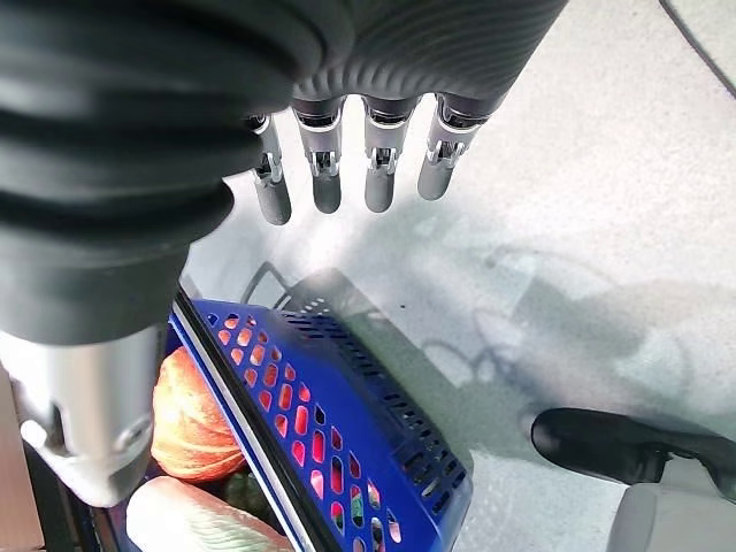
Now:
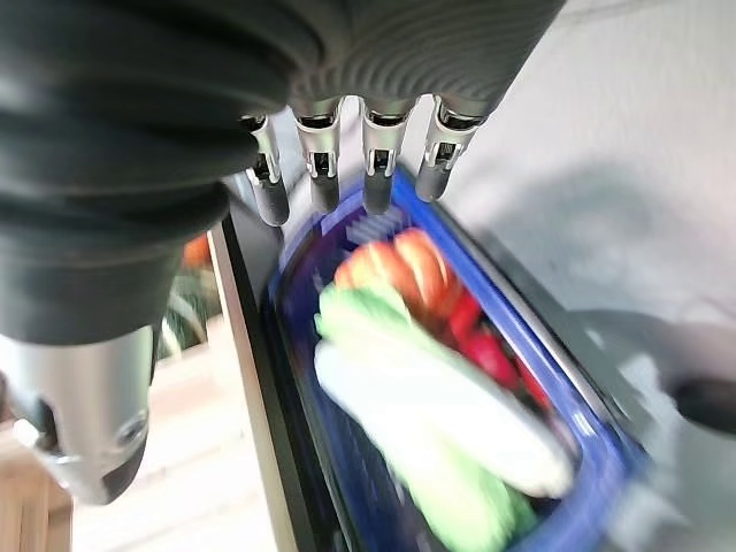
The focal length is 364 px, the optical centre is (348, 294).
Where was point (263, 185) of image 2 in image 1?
on the gripper
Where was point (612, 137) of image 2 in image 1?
hidden
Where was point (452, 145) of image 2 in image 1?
on the gripper
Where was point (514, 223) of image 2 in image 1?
[361, 257]
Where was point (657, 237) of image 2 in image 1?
[488, 257]
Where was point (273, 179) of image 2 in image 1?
on the gripper
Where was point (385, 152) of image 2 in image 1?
on the gripper
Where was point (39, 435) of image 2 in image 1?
on the gripper
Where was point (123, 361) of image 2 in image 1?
on the gripper
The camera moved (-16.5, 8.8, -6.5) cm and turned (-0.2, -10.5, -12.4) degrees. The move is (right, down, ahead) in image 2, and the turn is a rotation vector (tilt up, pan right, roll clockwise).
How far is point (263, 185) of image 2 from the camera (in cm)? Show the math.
Same point in image 1: it moves with the camera, so can't triangulate
Depth by eye ≈ 14.4 cm
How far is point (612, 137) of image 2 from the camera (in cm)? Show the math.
Same point in image 1: hidden, so can't triangulate
Depth by eye ≈ 63.3 cm
